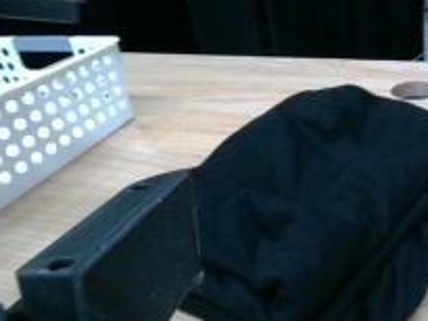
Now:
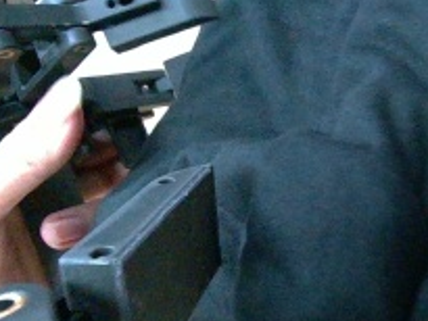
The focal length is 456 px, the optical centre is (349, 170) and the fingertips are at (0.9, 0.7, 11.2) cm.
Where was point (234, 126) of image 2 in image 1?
[255, 186]
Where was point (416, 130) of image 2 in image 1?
[366, 229]
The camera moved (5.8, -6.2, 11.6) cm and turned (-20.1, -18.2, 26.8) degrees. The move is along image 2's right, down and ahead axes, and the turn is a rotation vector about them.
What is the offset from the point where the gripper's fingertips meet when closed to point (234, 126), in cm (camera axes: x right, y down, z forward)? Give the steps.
Match in image 1: (255, 186)
Lens distortion: small
Corrected for the turn = (255, 186) rotated by (20.1, 18.2, -26.8) degrees = (376, 35)
Parallax in x = 376 - 234 = 142 px
Pixels from centre = 376 - 349 = 27 px
Depth = (focal length · move right - pixels from centre · move ahead) / parallax = (456 · 5.8 - 27 · 11.6) / 142 = (2644.8 - 313.2) / 142 = 2331.6 / 142 = 16.4 cm
Right of the camera = (x - centre x) · depth / focal length = (234 - 349) · 16.4 / 456 = -4.1 cm
Down from the camera = (y - centre y) · depth / focal length = (126 - 170) · 16.4 / 456 = -1.6 cm
From the fingertips = (right, down, depth) - fingertips = (-4.1, -1.6, 16.4) - (0.9, 0.7, 11.2) = (-5.0, -2.3, 5.2) cm
Between the fingers? no
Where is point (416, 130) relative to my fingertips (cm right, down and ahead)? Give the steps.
Match in image 1: (366, 229)
Lens distortion: small
Corrected for the turn = (366, 229) rotated by (20.1, 18.2, -26.8) degrees = (504, 18)
Parallax in y = 18 - 130 = -112 px
Pixels from centre = 18 - 170 = -152 px
Depth = (focal length · move down - pixels from centre · move ahead) / parallax = (456 · (-6.2) - (-152) · 11.6) / (-112) = (-2827.2 - (-1763.2)) / (-112) = -1064 / (-112) = 9.5 cm
Right of the camera = (x - centre x) · depth / focal length = (416 - 349) · 9.5 / 456 = 1.4 cm
Down from the camera = (y - centre y) · depth / focal length = (130 - 170) · 9.5 / 456 = -0.8 cm
From the fingertips = (right, down, depth) - fingertips = (1.4, -0.8, 9.5) - (0.9, 0.7, 11.2) = (0.5, -1.5, -1.7) cm
Between the fingers? no
